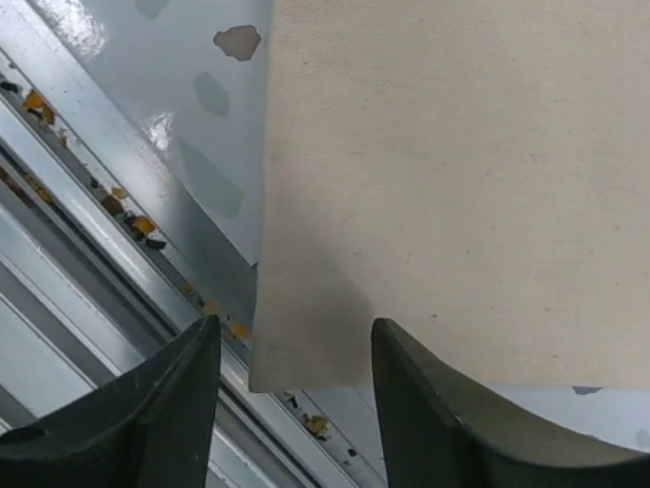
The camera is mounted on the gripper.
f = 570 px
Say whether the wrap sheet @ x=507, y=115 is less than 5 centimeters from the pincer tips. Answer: no
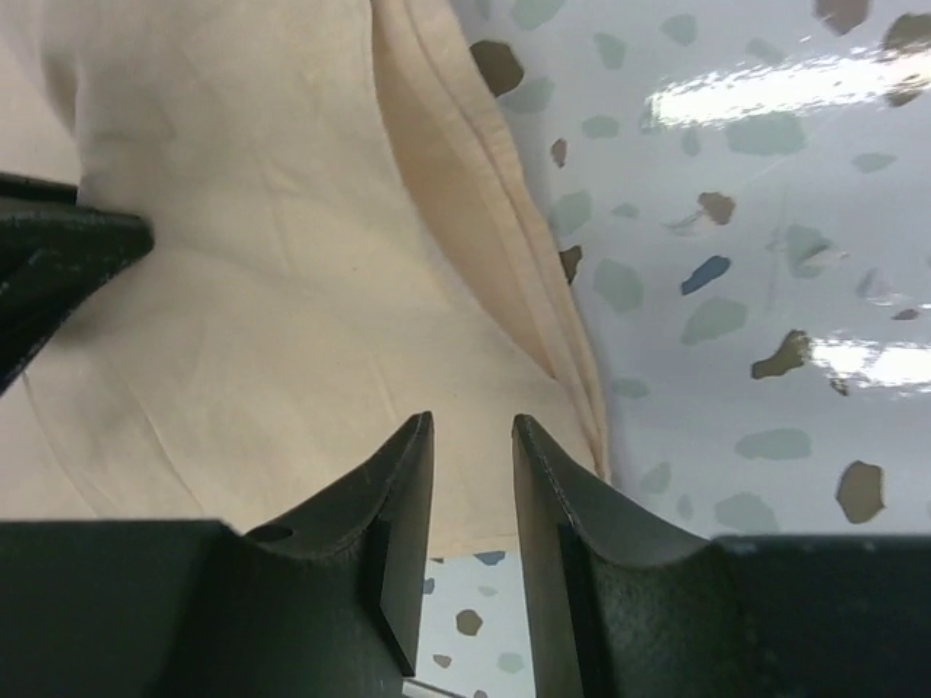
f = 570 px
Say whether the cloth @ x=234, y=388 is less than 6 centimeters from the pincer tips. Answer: no
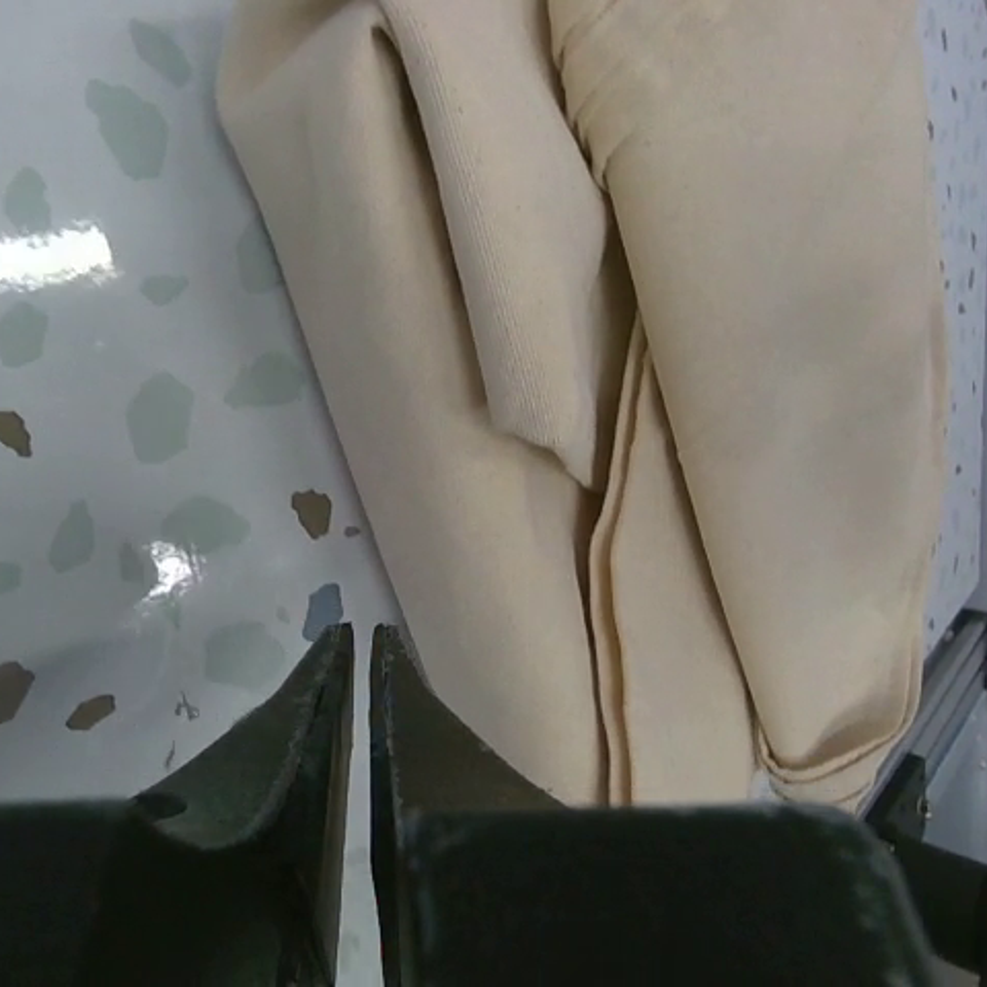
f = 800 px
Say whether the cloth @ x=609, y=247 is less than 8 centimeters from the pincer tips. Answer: no
